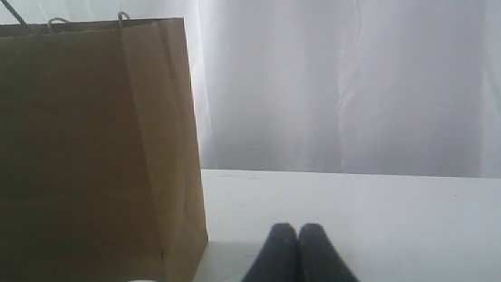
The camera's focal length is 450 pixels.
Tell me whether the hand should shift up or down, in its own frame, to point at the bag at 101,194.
Down.
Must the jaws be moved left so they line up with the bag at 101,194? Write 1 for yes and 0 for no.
1
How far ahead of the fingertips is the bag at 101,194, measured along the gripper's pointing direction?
Approx. 24.2 centimetres.
